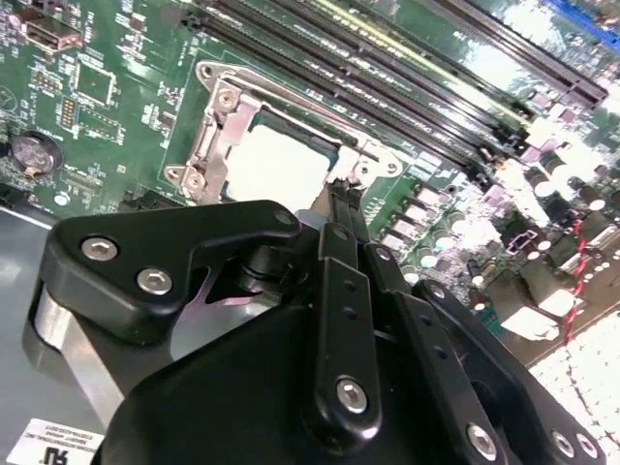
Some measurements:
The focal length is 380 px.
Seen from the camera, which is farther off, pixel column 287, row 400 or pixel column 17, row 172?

pixel column 17, row 172

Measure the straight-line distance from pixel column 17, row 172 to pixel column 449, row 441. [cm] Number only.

23.9

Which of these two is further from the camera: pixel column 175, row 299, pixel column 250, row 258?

pixel column 250, row 258

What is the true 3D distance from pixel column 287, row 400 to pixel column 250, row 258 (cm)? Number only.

4.7

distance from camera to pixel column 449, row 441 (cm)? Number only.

6.3

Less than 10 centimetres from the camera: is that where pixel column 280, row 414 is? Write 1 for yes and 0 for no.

1

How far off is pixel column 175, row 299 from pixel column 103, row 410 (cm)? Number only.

2.3

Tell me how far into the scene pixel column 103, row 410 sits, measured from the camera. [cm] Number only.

6.7

